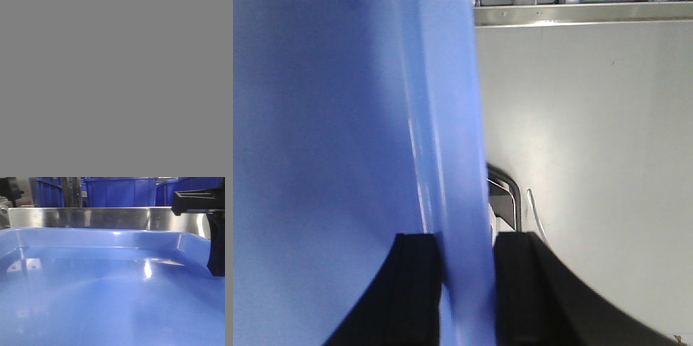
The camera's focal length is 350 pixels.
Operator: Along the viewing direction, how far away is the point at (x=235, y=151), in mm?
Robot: 163 mm
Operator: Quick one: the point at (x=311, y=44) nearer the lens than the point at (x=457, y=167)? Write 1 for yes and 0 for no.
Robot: 0
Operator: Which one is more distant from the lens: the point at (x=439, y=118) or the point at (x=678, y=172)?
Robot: the point at (x=678, y=172)
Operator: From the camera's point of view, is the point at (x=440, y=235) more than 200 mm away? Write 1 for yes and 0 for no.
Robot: 0
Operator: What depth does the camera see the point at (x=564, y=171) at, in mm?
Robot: 982 mm
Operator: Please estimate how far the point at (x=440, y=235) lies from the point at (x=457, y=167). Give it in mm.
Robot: 21 mm
